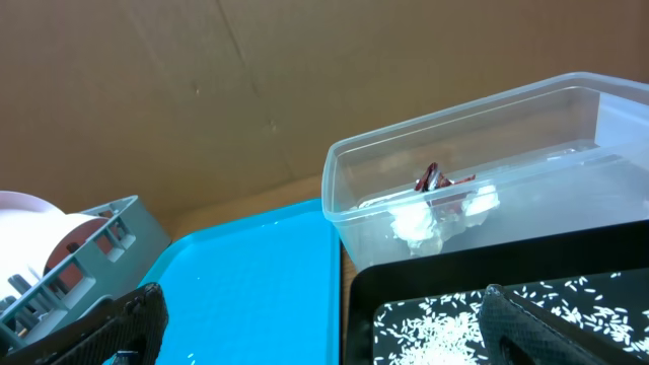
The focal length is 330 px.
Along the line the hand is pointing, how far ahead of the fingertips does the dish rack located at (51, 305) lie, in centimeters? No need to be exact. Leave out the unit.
22
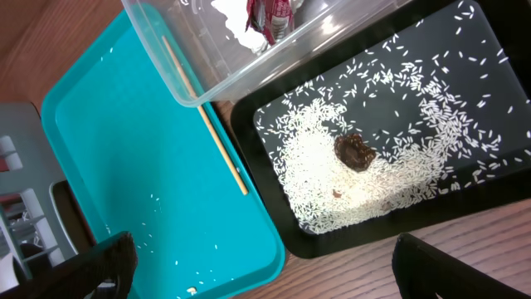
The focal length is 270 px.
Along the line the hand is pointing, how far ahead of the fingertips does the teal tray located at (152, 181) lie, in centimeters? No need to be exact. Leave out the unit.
27
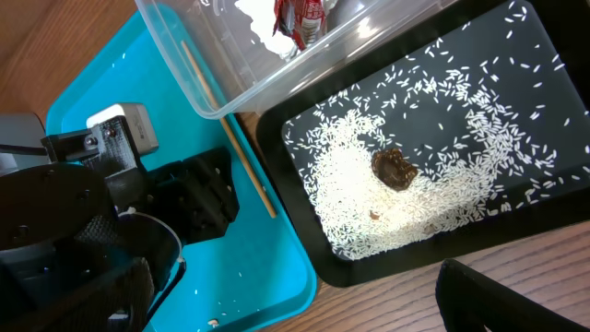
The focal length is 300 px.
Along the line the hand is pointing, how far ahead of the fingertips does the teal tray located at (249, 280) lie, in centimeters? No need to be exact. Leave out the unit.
20
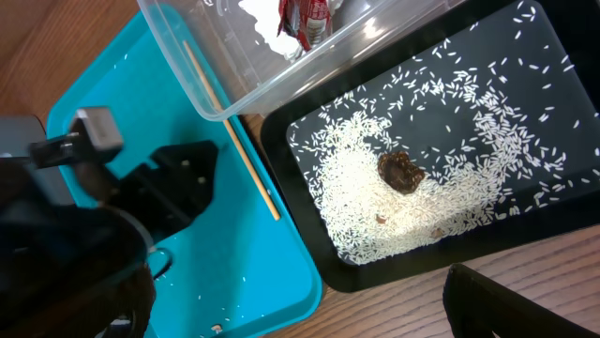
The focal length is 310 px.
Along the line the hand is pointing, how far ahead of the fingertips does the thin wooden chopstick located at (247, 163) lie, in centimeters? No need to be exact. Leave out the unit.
24
